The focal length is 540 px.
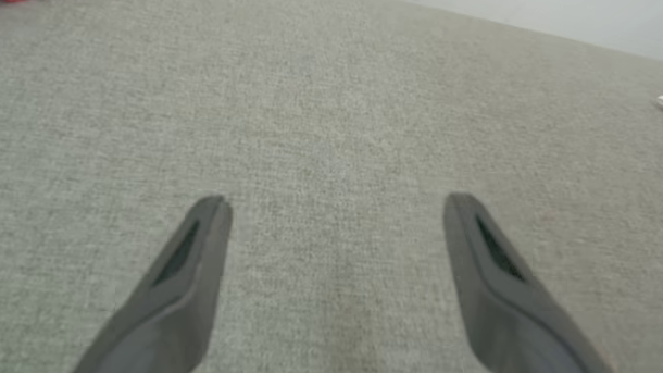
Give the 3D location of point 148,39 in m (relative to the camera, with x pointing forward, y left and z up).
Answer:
(0.205, 0.072, 0.057)

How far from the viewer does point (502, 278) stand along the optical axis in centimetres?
8.4

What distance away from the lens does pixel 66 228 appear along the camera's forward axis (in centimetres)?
13.6

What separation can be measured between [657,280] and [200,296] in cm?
15.6

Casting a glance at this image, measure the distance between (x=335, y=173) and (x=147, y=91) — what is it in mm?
70

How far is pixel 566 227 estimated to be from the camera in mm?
183

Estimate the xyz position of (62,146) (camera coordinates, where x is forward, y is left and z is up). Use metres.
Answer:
(0.154, 0.079, 0.012)

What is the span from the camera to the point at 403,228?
16.3 centimetres

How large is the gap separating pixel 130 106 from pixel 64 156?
3.0 centimetres

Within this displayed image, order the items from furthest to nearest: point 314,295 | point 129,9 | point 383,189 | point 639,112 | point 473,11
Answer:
point 473,11 > point 639,112 > point 129,9 > point 383,189 > point 314,295

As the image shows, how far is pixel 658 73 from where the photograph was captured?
1.084 feet

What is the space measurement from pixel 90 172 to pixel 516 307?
0.393 feet

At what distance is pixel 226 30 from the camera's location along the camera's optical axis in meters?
0.224

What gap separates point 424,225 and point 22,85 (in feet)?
0.445

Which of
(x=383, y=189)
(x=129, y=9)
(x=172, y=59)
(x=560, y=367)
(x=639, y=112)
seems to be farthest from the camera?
(x=639, y=112)

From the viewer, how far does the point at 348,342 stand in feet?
0.439

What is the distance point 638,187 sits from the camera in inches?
8.39

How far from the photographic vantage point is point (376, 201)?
0.553 ft

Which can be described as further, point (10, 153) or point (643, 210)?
point (643, 210)

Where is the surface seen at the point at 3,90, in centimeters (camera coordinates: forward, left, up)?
(16.5, 10.4, 3.0)

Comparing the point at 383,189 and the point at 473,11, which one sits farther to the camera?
the point at 473,11

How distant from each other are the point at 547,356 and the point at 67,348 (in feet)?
0.316

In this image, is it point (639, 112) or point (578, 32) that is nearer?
point (639, 112)
